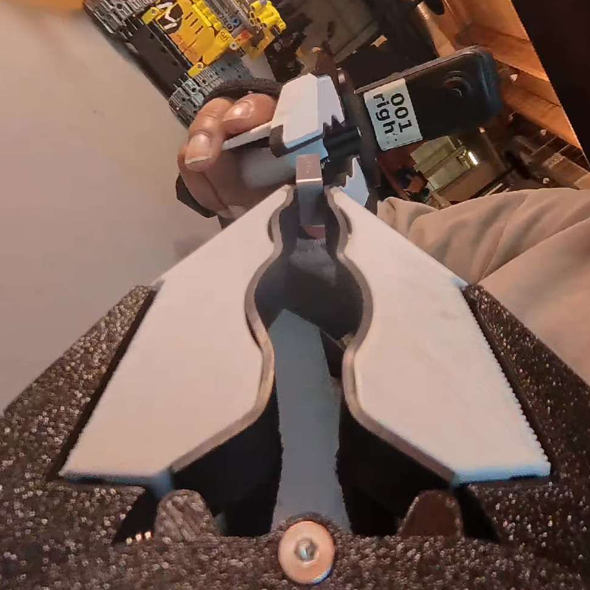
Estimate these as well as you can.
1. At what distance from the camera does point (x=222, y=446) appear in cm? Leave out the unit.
7.0
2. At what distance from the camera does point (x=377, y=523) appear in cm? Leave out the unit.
27.9
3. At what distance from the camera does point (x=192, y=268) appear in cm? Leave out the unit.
10.2
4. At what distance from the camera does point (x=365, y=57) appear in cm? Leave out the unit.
400.8
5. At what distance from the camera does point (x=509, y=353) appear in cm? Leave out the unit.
8.2
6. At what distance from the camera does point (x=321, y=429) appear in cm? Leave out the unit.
33.2
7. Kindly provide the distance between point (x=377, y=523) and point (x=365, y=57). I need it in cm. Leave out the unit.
436.9
